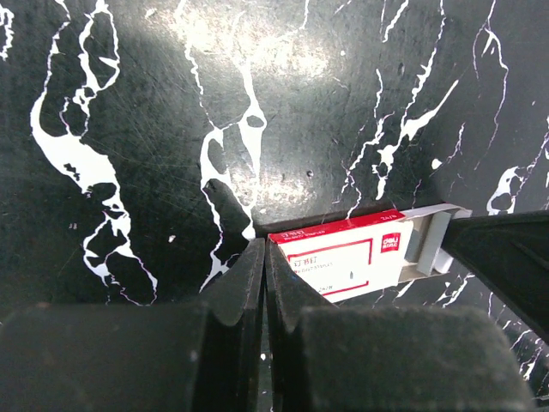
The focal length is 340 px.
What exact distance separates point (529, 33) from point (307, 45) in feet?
0.376

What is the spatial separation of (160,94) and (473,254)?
159mm

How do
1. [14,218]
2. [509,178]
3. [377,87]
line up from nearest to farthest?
[14,218] < [377,87] < [509,178]

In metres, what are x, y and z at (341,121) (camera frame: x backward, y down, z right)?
(-0.142, -0.037, 0.031)

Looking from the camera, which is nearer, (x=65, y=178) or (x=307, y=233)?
(x=65, y=178)

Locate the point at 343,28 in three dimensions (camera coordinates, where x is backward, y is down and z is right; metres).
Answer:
(-0.127, -0.069, 0.029)

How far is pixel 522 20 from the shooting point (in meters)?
0.153

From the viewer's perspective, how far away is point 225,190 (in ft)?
0.446

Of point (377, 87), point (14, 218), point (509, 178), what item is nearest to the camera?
point (14, 218)

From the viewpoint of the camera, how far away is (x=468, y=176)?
178mm

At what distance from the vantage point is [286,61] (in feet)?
0.411

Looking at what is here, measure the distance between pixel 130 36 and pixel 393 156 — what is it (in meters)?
0.118

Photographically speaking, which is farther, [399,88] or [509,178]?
[509,178]

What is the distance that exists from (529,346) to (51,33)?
367mm

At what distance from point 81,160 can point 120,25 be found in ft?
0.150

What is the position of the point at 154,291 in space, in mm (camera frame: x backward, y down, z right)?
(-142, 35, -48)

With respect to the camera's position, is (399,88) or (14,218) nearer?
(14,218)

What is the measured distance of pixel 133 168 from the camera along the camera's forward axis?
0.121 m

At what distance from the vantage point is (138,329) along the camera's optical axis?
0.037m

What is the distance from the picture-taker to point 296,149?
0.140 m

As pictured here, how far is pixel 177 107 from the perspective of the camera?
119mm

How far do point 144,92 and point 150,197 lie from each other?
3.8 centimetres

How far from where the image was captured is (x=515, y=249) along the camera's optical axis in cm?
14.8
